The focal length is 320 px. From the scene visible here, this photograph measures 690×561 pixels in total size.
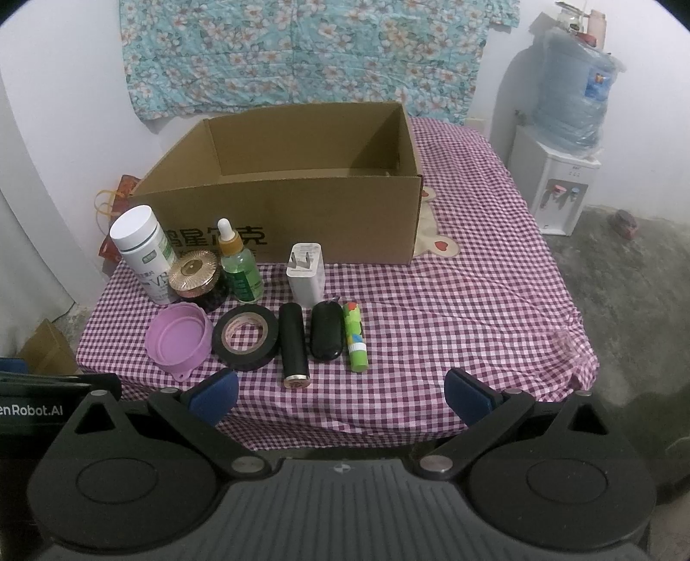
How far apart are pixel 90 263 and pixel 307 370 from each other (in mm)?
913

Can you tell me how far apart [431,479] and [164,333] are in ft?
1.065

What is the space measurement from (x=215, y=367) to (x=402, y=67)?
3.287 ft

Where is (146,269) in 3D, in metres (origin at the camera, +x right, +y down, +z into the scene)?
(-0.195, -0.023, 0.277)

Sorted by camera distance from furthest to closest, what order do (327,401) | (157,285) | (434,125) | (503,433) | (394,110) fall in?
(434,125)
(394,110)
(157,285)
(327,401)
(503,433)

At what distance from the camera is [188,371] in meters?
0.282

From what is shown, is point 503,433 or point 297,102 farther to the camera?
point 297,102

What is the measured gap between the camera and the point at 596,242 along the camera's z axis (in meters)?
1.025

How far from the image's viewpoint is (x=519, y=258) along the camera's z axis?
35.9cm

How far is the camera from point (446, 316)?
1.010 feet

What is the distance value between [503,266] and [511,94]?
3.007 feet

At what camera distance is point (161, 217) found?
0.980 feet

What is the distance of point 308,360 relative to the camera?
0.291 metres

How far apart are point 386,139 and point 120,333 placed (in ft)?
1.408

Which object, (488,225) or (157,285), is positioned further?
(488,225)

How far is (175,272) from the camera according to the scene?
0.999 ft

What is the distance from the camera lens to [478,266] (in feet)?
1.159

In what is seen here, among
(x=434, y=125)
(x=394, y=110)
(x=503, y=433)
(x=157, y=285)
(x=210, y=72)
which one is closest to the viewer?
(x=503, y=433)

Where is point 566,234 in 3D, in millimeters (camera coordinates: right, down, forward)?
(876, -226, 1030)

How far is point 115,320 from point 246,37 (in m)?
0.934

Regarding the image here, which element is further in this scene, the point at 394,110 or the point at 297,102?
the point at 297,102

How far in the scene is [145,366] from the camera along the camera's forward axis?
28.7 centimetres

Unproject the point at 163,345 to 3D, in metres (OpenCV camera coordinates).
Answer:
(-0.188, 0.056, 0.297)
